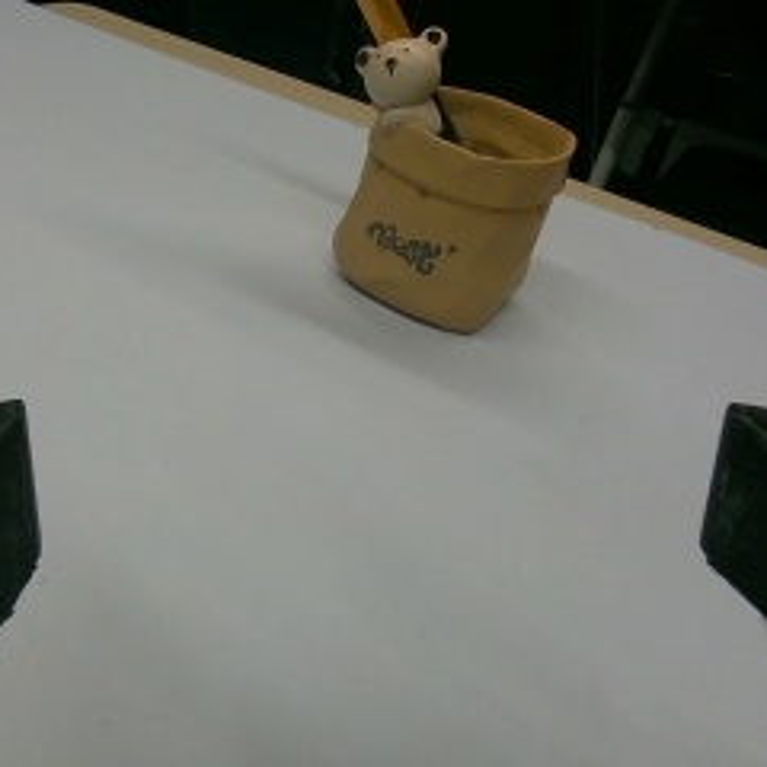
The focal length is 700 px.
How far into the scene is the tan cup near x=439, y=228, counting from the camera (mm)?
Its depth is about 264mm.

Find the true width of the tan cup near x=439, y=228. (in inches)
2.9in wide.

